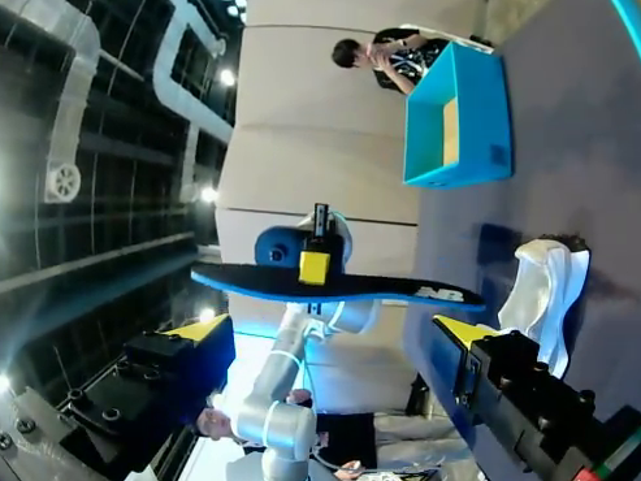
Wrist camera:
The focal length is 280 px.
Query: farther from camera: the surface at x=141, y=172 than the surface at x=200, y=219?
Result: no
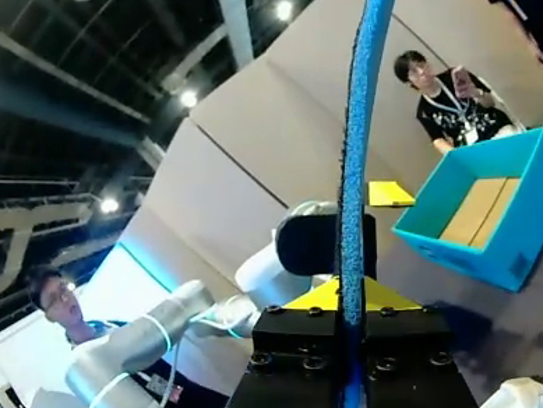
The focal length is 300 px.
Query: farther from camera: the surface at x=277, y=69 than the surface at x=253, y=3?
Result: no
